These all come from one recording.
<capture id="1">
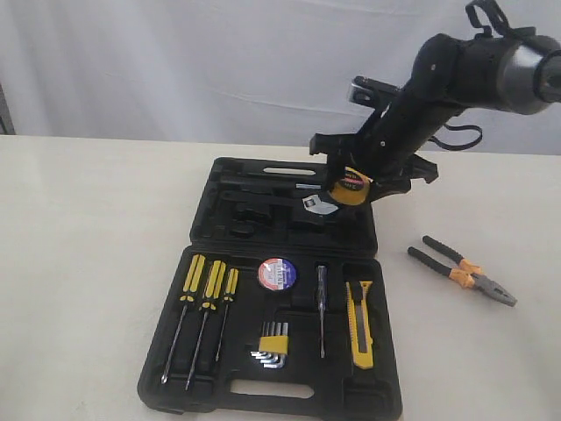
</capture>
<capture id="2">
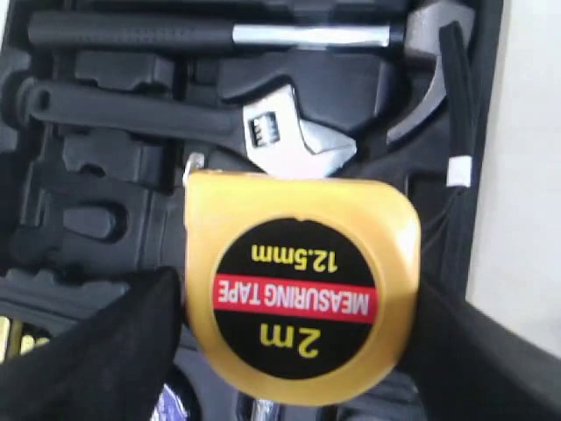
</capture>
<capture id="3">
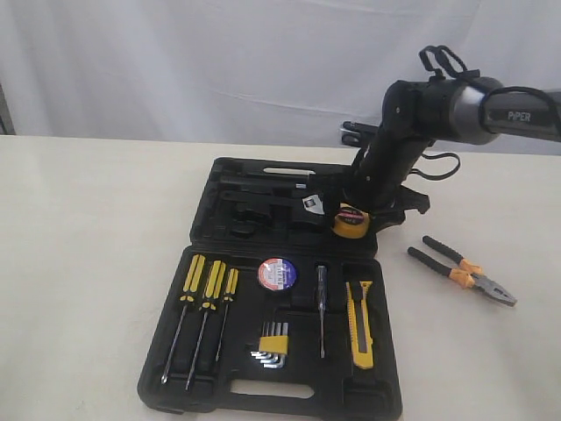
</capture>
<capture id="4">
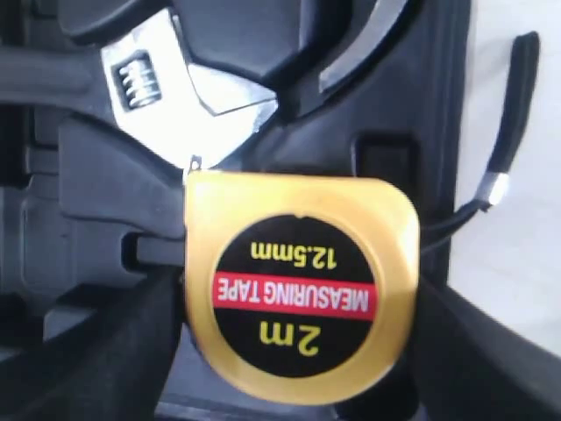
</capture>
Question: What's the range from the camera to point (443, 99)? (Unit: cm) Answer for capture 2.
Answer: Point (443, 99) sits about 19.4 cm away.

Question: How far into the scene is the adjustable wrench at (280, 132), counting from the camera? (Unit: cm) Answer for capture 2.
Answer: 22.0 cm from the camera.

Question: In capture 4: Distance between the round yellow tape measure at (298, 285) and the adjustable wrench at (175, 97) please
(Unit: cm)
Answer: The distance is about 8.0 cm.

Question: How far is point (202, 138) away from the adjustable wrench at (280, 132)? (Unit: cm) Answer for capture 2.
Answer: Around 4.3 cm.

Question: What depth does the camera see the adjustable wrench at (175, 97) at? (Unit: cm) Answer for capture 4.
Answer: It's about 14.5 cm away.

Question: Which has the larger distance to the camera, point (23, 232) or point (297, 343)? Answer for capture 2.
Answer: Point (23, 232) is farther.

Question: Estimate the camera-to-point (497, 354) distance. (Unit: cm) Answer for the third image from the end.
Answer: 7.7 cm from the camera.

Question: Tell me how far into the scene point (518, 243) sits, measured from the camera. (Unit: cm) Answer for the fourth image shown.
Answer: About 13.9 cm.

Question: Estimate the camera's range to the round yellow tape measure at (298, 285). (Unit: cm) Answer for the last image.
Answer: Roughly 9.8 cm from the viewpoint.

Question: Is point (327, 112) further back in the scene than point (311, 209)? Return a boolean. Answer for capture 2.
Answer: true

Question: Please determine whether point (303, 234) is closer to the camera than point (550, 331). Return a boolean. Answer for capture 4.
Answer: true

